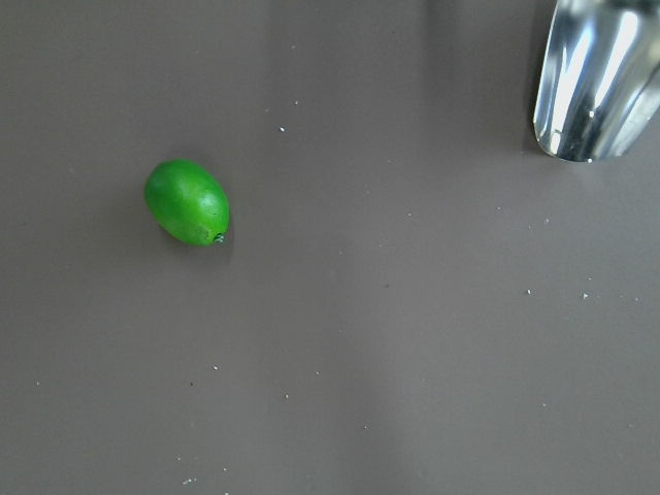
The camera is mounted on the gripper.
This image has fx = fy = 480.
Operator: From the camera's point of view, is the spot at pixel (336, 305) more than 30 centimetres away?
Robot: yes
Operator: Depth reading at the spot at pixel (371, 27)? Answer in a sentence.
Robot: Along the camera's viewing axis, the spot at pixel (371, 27) is 36.1 centimetres out.
Operator: What's the depth of the spot at pixel (594, 75) in this frame? Answer in a sentence.
Robot: Measured from the camera, the spot at pixel (594, 75) is 32.5 centimetres away.
Operator: How far apart, point to point, are the spot at pixel (462, 329) and the spot at pixel (612, 226)? Answer in a sentence.
Robot: As the crow flies, the spot at pixel (462, 329) to the spot at pixel (612, 226) is 13.3 centimetres.
